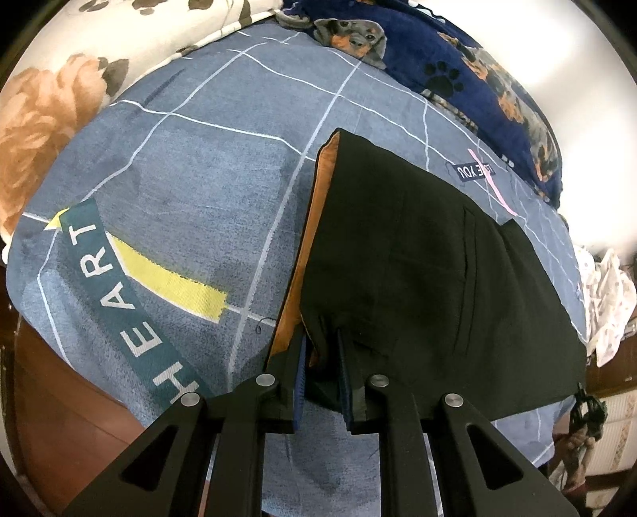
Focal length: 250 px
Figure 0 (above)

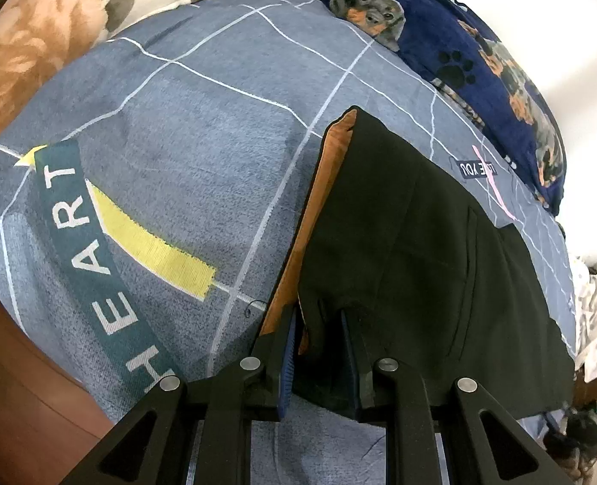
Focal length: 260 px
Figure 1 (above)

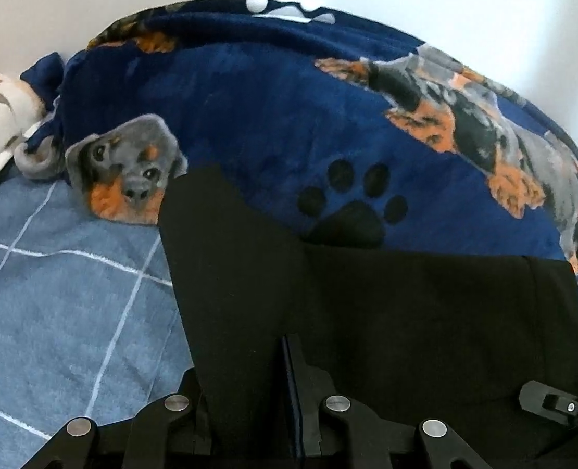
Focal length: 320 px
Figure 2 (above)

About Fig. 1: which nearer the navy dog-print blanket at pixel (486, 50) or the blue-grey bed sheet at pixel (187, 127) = the blue-grey bed sheet
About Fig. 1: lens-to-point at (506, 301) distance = 17 cm
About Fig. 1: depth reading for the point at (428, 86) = 31 cm
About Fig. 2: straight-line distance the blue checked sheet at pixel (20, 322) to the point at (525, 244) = 41 cm
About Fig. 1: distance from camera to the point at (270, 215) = 14 cm
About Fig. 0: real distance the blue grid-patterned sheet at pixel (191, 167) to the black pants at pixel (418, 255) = 16 cm
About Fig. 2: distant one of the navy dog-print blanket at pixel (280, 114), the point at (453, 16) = the point at (453, 16)
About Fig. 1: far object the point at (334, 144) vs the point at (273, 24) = the point at (273, 24)
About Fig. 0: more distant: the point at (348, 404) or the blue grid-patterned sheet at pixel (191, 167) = the blue grid-patterned sheet at pixel (191, 167)
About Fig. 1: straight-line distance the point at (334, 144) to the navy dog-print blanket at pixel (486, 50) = 44 cm
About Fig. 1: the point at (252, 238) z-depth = 13 cm
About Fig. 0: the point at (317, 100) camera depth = 21 cm
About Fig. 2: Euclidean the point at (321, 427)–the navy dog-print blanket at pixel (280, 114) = 18 cm
